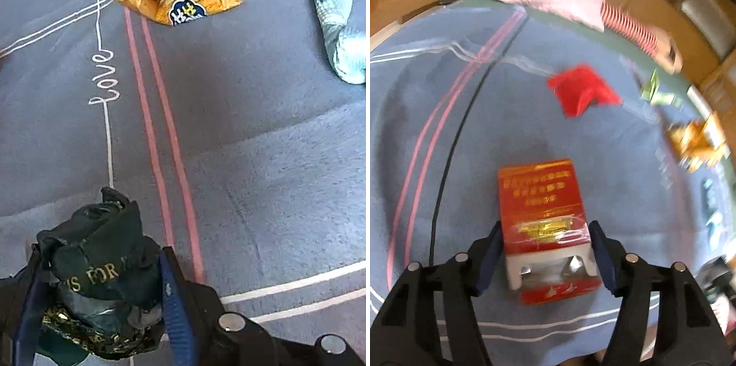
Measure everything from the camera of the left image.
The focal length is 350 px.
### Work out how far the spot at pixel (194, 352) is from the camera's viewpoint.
7.1cm.

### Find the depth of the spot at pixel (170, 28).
27.0cm.

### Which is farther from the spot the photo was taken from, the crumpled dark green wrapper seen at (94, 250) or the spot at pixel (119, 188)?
The spot at pixel (119, 188).

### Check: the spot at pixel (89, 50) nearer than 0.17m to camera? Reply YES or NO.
NO.

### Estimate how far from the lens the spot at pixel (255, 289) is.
16.6cm.

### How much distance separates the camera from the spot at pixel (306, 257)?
16.6cm.

